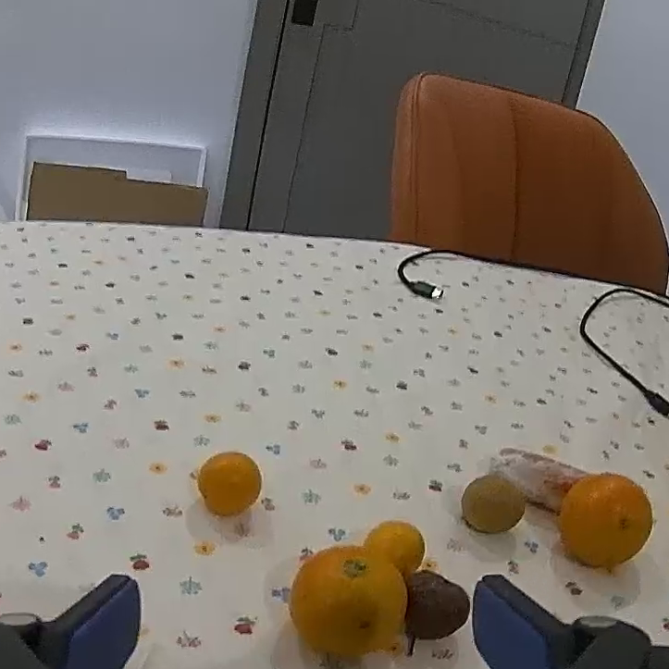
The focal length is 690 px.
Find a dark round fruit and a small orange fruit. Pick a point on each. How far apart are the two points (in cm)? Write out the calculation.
Dark round fruit: pixel (438, 605), depth ~ 23.1 cm
Small orange fruit: pixel (602, 514), depth ~ 27.2 cm
Gap across the image ~ 8.3 cm
Depth gap = 27.2 - 23.1 = 4.1 cm
Total distance = sqrt(gap across the image**2 + depth gap**2) = sqrt(8.3**2 + 4.1**2) = 9.3 cm
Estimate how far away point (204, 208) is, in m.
1.678
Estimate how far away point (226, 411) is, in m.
0.336
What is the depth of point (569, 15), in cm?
151.2
